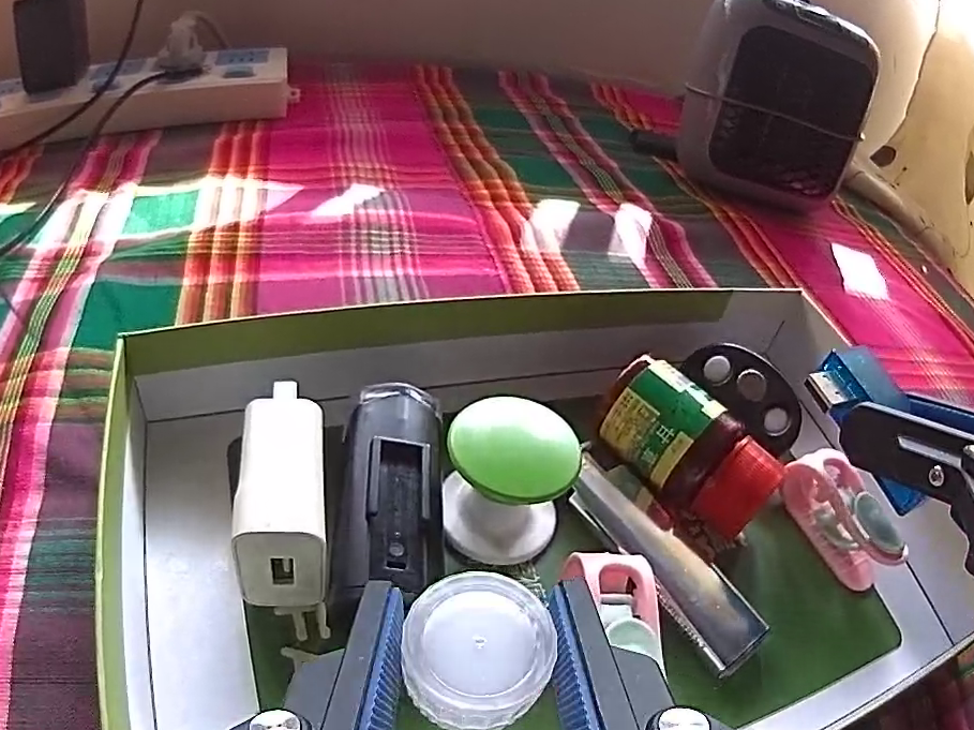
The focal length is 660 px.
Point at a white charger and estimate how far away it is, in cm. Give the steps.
Pixel: (278, 502)
Edge pixels: (233, 510), (325, 510)
Apparent span = 325 - 233 = 92 px
Physical span ≈ 2.0 cm
Depth = focal length · physical span / apparent span = 660 · 2.0 / 92 = 14.3 cm
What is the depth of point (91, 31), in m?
0.38
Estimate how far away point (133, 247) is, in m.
0.24
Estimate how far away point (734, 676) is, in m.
0.16
